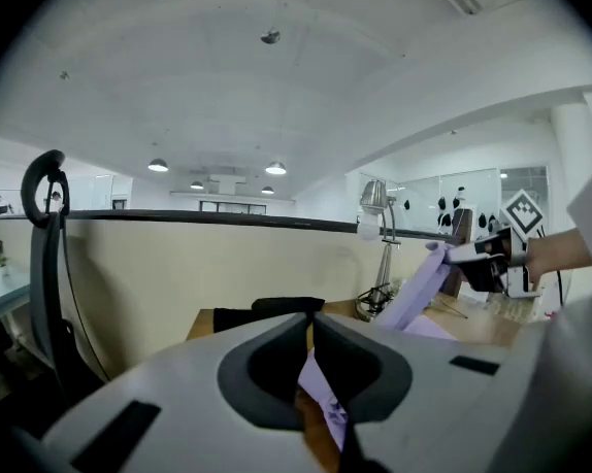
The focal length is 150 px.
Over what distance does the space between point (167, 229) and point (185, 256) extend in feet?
0.298

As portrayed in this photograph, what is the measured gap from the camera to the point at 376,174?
11.483 ft

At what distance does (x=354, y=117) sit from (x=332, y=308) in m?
3.183

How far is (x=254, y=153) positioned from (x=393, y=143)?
12.056ft

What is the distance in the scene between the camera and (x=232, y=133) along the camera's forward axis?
3.312 m

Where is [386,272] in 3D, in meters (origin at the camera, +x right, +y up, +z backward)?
(0.269, -0.108, -0.415)

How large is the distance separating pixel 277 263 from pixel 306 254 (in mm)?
94

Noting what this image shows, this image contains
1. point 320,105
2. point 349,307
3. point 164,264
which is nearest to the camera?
point 164,264

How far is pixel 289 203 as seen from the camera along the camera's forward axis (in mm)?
6210

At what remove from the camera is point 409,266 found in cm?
61.7

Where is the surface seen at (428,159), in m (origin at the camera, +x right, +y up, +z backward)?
(2.987, 1.796, -2.638)

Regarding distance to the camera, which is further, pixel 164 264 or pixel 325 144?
pixel 325 144

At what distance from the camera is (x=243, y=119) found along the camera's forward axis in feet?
9.505

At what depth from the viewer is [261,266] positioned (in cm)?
44.8

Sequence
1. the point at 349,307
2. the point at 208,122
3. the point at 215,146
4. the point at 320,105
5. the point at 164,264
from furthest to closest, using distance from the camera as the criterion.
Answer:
1. the point at 215,146
2. the point at 208,122
3. the point at 320,105
4. the point at 349,307
5. the point at 164,264

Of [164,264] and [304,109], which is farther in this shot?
[304,109]

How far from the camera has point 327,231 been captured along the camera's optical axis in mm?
495

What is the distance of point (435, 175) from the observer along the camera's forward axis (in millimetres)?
2547

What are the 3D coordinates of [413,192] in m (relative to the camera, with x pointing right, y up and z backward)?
(2.896, 1.125, -3.213)

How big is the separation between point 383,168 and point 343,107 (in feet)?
6.051

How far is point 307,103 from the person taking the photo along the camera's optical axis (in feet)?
8.219

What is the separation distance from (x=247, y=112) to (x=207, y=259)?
3.626 m
